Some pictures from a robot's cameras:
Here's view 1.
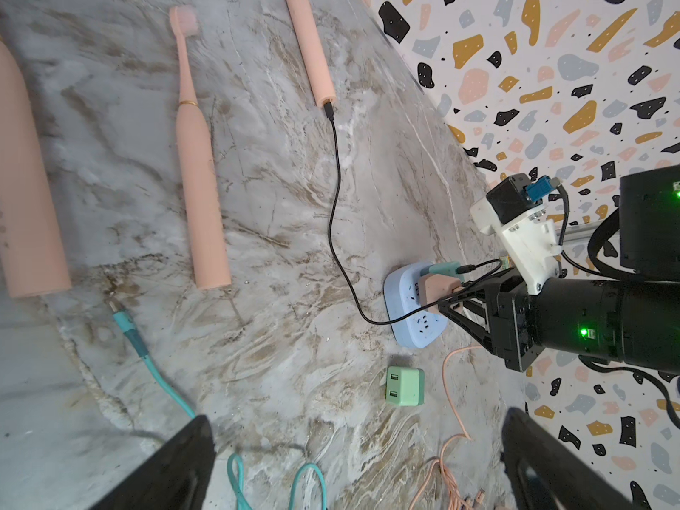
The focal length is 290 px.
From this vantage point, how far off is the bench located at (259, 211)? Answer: 274mm
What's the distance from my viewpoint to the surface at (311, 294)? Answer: 296mm
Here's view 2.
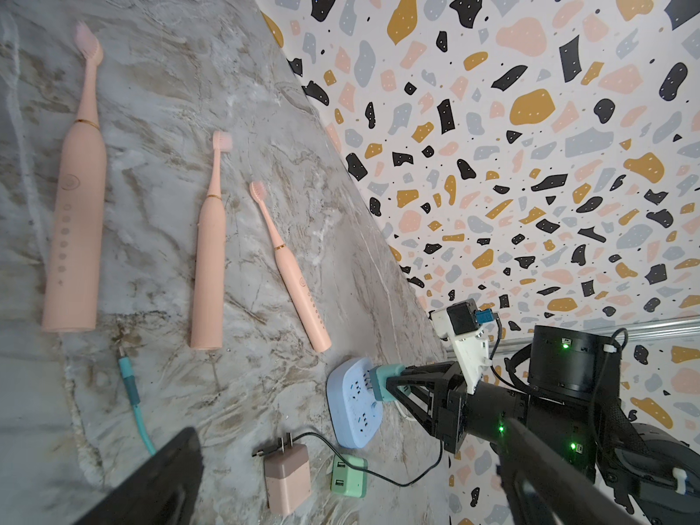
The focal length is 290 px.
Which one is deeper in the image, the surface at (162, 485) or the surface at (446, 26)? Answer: the surface at (446, 26)
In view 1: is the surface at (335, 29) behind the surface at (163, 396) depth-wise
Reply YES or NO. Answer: YES
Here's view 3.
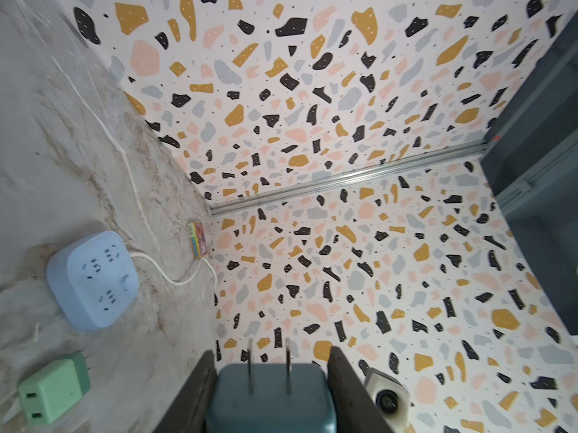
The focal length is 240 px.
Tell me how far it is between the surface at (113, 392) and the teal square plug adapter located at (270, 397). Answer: 339mm
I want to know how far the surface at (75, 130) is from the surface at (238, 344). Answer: 624mm
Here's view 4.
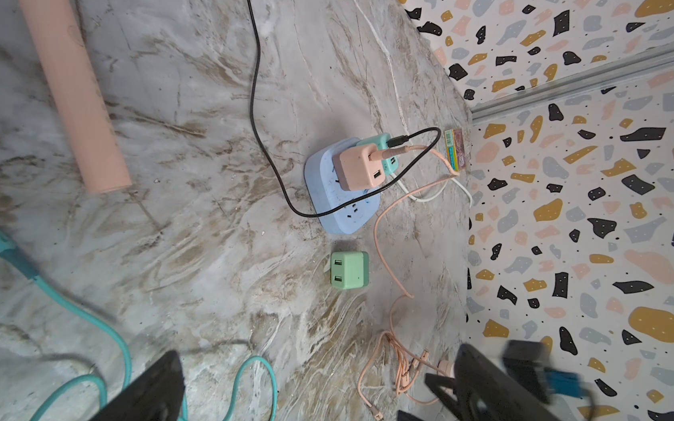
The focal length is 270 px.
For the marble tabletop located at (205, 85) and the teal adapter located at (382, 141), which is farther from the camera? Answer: the teal adapter
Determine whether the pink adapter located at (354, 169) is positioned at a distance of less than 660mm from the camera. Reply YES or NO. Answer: YES
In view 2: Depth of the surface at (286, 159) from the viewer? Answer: 428mm
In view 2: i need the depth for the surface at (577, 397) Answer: 272mm
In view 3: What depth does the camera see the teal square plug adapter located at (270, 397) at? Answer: 77mm
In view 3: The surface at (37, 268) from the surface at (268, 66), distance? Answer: 495mm
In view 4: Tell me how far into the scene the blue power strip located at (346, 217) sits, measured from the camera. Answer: 313mm
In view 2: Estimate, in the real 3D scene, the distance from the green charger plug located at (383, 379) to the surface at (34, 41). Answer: 436mm
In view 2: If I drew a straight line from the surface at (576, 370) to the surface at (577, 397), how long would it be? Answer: 23mm
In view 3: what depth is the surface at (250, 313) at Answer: 736mm
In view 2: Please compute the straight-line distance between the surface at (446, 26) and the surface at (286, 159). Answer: 311mm
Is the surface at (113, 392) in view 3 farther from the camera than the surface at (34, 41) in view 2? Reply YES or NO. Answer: YES
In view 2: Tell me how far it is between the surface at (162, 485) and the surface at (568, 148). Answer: 689mm
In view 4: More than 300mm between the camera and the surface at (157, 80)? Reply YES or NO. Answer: NO
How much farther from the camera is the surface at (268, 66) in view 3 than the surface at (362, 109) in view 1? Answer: 118mm
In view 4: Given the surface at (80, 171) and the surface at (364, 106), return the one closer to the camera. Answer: the surface at (80, 171)
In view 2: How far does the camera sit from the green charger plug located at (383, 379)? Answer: 394mm
